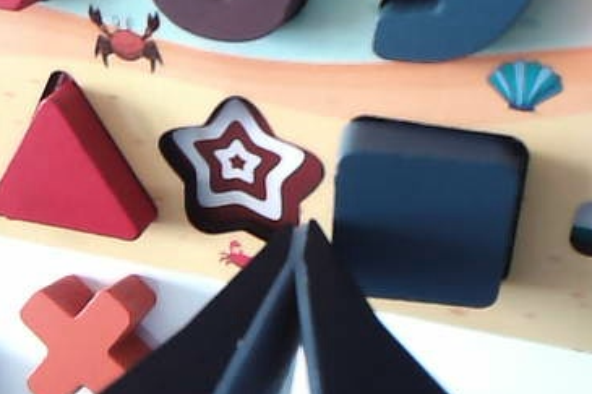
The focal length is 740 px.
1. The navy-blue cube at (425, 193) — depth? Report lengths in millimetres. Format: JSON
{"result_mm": 149}
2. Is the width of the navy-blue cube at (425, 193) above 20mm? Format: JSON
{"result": true}
